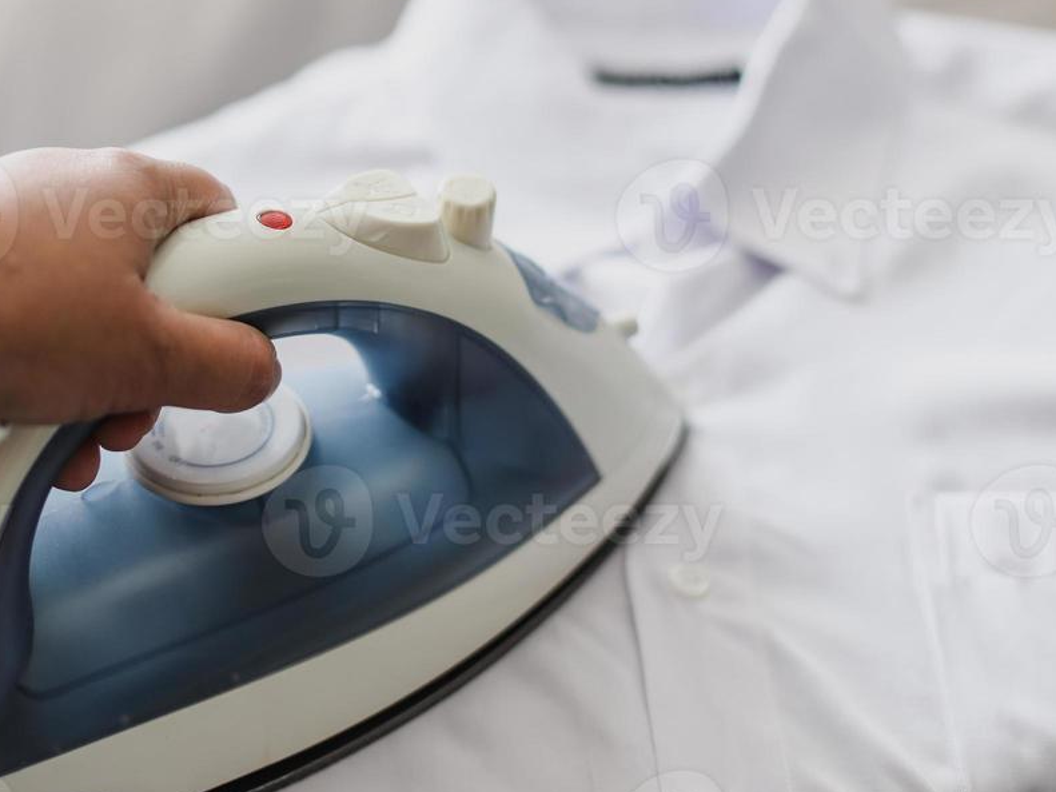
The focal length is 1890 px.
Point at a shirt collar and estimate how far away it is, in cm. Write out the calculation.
Position in the image: (680, 43)
Endpoints: (409, 8), (907, 118)
Apparent span = √((907 - 409)² + (118 - 8)²) = 510 px
Physical span ≈ 18.8 cm
Distance = focal length · physical span / apparent span = 1890 · 18.8 / 510 = 69.7 cm
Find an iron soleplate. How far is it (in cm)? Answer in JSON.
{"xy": [394, 708], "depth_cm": 52.3}
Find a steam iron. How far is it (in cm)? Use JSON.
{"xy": [222, 534], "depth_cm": 52.1}
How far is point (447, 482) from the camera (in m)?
0.541
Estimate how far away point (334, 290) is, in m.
0.478
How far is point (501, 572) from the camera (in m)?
0.533
